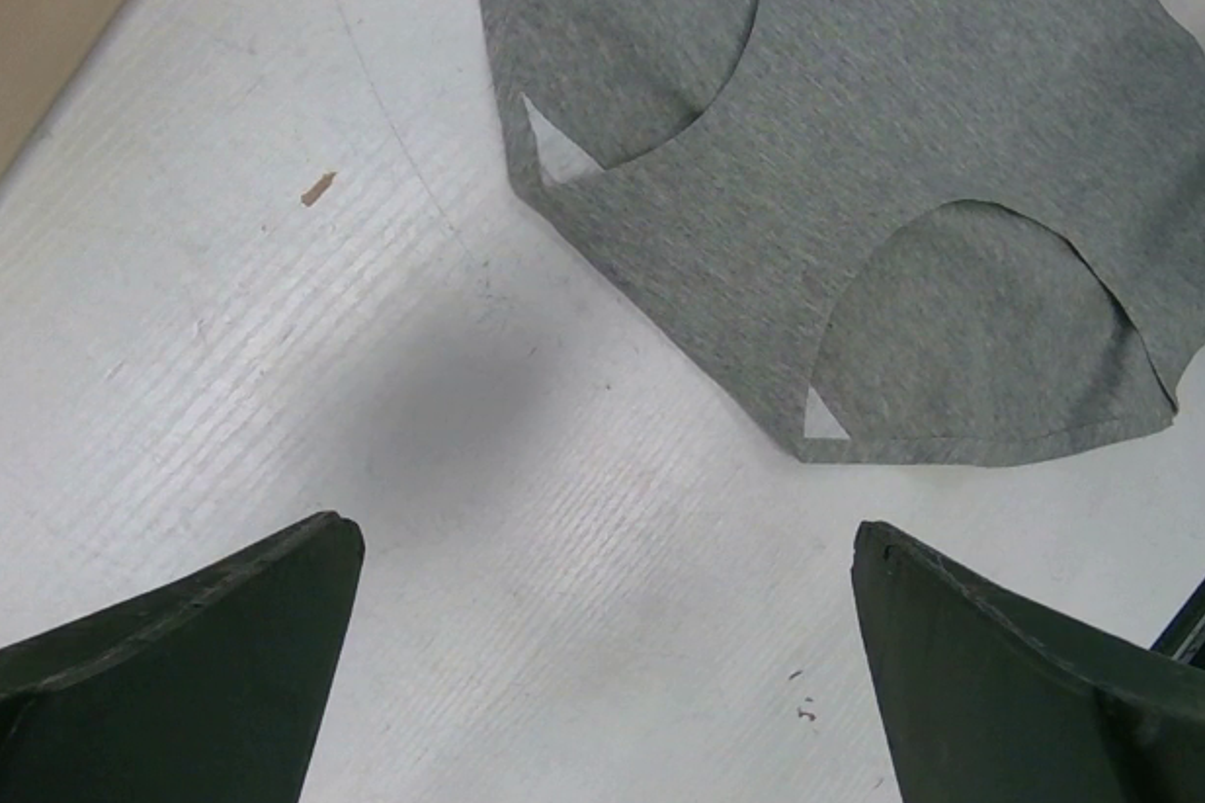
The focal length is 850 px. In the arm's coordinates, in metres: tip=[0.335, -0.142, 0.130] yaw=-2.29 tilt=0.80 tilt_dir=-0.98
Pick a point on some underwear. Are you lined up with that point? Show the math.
Underwear: pixel (922, 176)
Going straight down, the gripper lands at: (519, 447)
Error right in the picture: about 0.138 m
Error up in the picture: about 0.089 m
Picture right, in the arm's axes = (cos(yaw), sin(yaw)) = (cos(-2.29), sin(-2.29)) = (-0.659, -0.752)
Picture up, in the arm's axes = (-sin(yaw), cos(yaw)) = (0.752, -0.659)
Move = error right * picture right + error up * picture up = 0.138 * (-0.659, -0.752) + 0.089 * (0.752, -0.659) = (-0.024, -0.162) m
Target = tip + move = (0.335, -0.142) + (-0.024, -0.162) = (0.311, -0.304) m
Distance to move = sqrt((-0.024)^2 + (-0.162)^2) = 0.164 m
Lined up (within 0.02 m)? 0.164 >= 0.02, so no
